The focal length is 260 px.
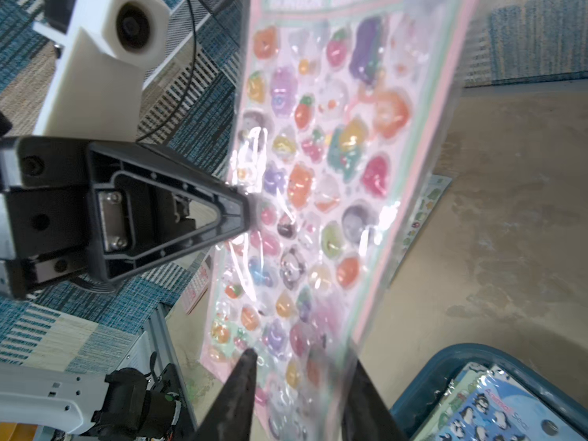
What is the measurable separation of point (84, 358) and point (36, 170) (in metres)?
0.804

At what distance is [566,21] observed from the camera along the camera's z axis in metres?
0.342

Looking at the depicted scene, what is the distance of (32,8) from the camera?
18.99 inches

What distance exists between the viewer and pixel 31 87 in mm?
506

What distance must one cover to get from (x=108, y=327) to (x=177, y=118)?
0.540 metres

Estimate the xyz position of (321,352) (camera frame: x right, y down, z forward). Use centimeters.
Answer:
(1.0, 4.4, 9.8)

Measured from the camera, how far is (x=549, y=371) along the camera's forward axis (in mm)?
250

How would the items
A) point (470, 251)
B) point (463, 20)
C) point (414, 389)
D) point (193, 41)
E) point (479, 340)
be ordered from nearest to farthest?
point (463, 20) < point (414, 389) < point (479, 340) < point (470, 251) < point (193, 41)

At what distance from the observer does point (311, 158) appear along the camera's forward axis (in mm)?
99

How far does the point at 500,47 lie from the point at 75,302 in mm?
997

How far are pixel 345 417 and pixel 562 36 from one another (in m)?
0.540

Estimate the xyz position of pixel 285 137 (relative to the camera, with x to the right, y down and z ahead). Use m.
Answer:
(-0.003, -0.032, 0.108)

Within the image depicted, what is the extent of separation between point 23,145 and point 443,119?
0.153 metres

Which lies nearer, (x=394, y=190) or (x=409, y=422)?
(x=394, y=190)

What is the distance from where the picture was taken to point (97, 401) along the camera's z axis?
418 mm

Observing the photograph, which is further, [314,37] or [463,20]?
[314,37]

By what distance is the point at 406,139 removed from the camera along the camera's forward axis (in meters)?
0.066

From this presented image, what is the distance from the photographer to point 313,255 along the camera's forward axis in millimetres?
100

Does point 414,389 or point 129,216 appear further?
point 414,389

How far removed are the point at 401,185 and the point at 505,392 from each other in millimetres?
274

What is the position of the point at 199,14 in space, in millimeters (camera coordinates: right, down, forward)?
(-206, -417, 568)

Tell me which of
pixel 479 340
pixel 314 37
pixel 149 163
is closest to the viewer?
pixel 314 37

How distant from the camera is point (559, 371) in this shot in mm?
246
